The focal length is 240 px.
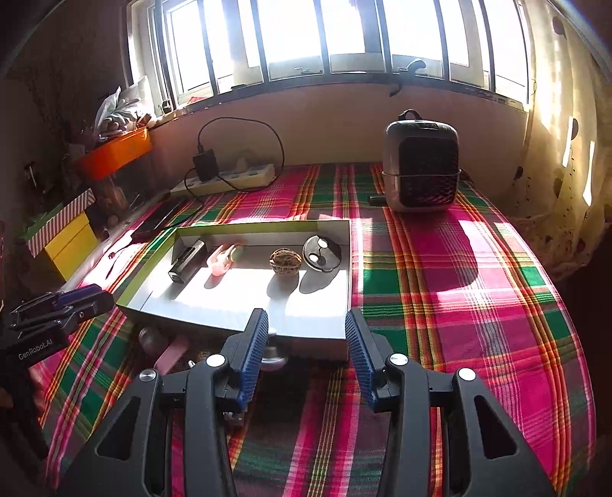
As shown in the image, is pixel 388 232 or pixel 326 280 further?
pixel 388 232

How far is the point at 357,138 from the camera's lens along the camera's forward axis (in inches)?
19.11

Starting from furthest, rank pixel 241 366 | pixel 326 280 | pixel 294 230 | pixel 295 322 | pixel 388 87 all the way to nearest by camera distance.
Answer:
pixel 388 87, pixel 294 230, pixel 326 280, pixel 295 322, pixel 241 366

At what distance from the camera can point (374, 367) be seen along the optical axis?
7.3 centimetres

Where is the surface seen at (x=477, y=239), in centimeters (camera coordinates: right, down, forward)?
(23.6, -2.3, 25.6)

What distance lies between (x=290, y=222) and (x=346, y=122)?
34.7 cm

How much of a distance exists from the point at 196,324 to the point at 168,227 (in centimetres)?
30.0

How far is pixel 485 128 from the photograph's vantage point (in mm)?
383

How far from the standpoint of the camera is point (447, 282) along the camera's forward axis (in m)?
0.211

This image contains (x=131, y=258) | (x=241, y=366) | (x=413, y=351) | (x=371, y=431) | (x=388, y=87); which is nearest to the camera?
(x=241, y=366)

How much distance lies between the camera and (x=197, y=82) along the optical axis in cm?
56.0

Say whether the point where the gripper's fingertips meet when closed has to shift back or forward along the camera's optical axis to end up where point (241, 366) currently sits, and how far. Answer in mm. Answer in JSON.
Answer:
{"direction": "back", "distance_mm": 55}

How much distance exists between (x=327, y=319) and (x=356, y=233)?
0.447 feet

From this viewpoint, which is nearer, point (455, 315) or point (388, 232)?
point (455, 315)

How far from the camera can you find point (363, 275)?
0.238 meters

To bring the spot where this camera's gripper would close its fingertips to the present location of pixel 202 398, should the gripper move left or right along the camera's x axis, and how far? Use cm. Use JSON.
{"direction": "left", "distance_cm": 3.2}

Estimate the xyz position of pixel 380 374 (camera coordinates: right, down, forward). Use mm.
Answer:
(27, 41, 71)

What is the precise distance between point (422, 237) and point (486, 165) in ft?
1.370

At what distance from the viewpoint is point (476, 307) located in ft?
0.586

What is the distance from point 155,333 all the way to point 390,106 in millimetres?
573

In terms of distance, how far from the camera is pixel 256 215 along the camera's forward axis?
0.364 metres

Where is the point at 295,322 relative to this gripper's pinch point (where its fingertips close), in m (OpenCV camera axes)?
(-0.009, 0.022, 0.073)

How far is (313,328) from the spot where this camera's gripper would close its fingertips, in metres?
0.071

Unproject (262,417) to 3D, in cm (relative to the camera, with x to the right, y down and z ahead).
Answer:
(-3.0, 11.6, 13.9)

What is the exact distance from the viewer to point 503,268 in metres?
0.208

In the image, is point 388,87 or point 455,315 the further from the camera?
point 388,87

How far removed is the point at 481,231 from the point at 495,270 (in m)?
0.087
